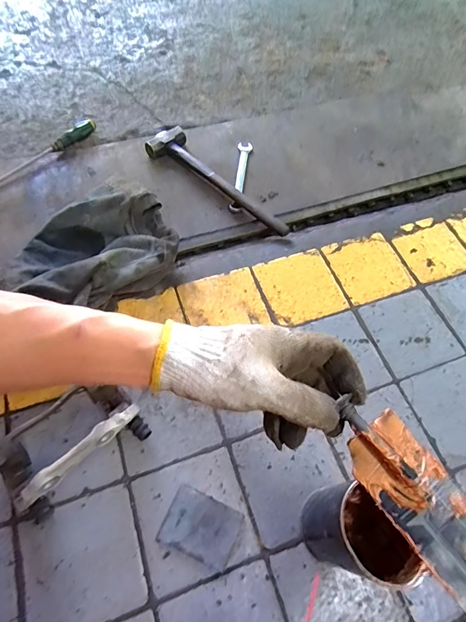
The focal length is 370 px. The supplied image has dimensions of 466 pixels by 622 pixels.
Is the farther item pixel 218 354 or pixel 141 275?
pixel 141 275

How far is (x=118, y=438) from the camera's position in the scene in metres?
0.572

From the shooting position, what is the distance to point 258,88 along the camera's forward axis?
3.598ft

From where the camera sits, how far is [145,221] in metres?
0.758

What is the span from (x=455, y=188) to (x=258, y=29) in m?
0.857

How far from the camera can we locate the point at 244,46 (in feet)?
3.924

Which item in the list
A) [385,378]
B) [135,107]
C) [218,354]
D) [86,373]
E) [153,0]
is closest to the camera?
[218,354]

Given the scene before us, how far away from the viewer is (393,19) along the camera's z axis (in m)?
1.330

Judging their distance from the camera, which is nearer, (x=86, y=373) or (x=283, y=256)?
(x=86, y=373)

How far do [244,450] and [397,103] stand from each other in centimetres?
108.9

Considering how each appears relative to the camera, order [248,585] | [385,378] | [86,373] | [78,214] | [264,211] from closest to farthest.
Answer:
[86,373]
[248,585]
[385,378]
[78,214]
[264,211]

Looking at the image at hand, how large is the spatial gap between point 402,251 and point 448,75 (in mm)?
853

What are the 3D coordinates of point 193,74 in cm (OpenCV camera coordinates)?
(-11.7, -70.5, 109.5)

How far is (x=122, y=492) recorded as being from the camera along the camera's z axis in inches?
21.18

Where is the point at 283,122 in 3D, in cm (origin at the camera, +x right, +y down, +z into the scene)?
(14.2, -52.7, 102.7)

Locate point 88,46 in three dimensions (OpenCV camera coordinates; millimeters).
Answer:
(-442, -814, 1129)

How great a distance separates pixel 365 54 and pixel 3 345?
1.427m

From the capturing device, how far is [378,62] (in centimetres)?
120.7

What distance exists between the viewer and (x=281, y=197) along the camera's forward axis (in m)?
0.879

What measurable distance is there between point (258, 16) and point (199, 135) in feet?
2.161

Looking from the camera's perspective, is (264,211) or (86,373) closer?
(86,373)

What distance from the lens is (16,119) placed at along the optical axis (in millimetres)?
954

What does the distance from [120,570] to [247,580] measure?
0.169 meters
